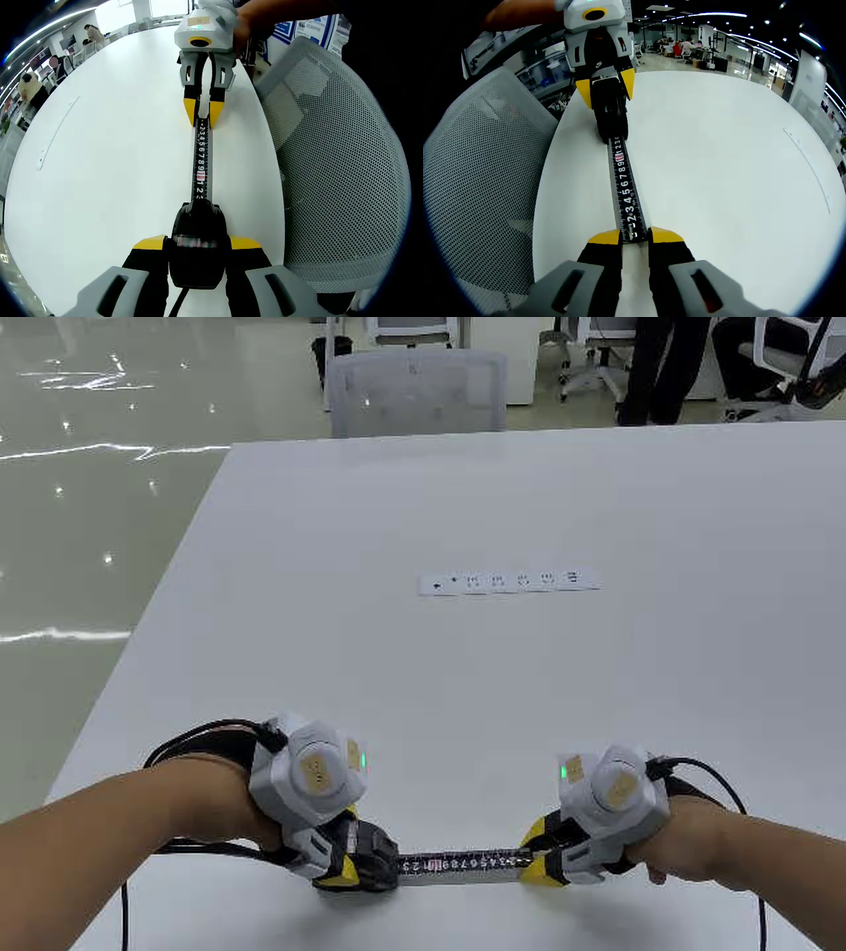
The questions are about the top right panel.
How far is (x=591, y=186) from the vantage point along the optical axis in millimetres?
162

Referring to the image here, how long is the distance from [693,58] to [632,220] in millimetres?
4843

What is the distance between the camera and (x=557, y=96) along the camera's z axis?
4.059ft

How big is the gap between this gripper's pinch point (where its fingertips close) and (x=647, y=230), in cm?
1.5

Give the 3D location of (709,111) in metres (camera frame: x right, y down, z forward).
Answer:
(0.154, -0.109, 0.254)

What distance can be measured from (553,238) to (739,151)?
0.924ft

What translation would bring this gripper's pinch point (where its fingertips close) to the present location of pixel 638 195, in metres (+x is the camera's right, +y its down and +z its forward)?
(-0.003, -0.027, 0.025)

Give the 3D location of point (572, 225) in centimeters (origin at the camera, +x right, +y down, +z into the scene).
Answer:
(-7.0, 6.9, 13.1)

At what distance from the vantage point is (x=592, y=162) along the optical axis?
7.36 inches

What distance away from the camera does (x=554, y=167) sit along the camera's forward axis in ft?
0.61

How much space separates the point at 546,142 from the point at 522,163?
0.08 m

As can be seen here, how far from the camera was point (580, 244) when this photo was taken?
11.7 centimetres

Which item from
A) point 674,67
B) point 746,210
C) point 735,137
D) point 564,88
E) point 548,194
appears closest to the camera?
point 746,210

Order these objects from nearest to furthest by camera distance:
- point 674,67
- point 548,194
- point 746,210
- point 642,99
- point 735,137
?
point 746,210 < point 548,194 < point 735,137 < point 642,99 < point 674,67

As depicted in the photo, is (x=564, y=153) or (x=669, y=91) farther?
(x=669, y=91)

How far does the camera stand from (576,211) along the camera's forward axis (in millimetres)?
142

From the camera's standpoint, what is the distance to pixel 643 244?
112 mm

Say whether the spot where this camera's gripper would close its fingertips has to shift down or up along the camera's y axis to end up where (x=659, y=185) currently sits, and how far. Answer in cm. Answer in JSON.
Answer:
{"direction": "up", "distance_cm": 3.7}

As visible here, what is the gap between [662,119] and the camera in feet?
0.79

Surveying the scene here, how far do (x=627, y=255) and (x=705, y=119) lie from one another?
253mm

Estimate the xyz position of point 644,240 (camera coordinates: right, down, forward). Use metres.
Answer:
(0.007, 0.066, 0.107)

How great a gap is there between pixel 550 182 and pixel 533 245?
0.303 feet

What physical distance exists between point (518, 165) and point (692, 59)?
4810 millimetres

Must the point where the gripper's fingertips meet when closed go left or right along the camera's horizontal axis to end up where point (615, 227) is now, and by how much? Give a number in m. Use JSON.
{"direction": "left", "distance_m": 0.026}

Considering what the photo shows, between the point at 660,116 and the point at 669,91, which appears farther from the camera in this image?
the point at 669,91

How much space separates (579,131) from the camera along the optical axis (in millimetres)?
241

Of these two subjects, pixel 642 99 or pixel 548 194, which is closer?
pixel 548 194
